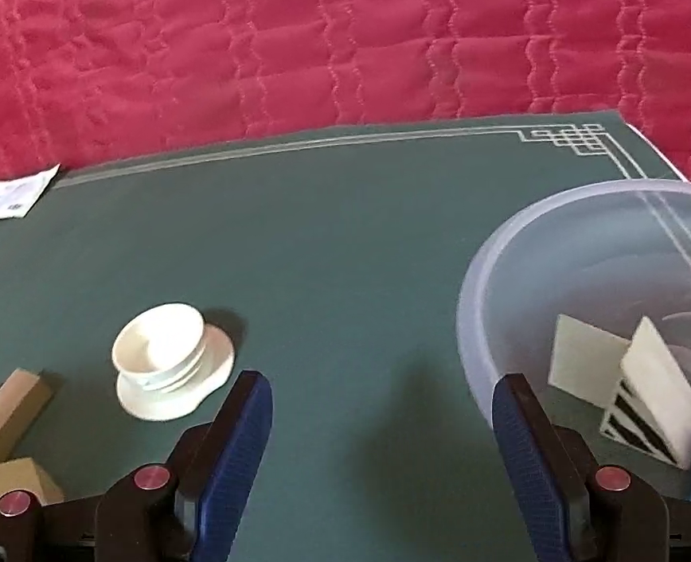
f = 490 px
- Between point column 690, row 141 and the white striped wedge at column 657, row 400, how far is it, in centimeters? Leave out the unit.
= 44.2
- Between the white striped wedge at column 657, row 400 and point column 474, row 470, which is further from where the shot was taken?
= point column 474, row 470
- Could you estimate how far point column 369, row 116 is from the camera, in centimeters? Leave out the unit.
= 47.6
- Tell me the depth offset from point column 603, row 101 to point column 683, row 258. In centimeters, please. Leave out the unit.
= -19.7
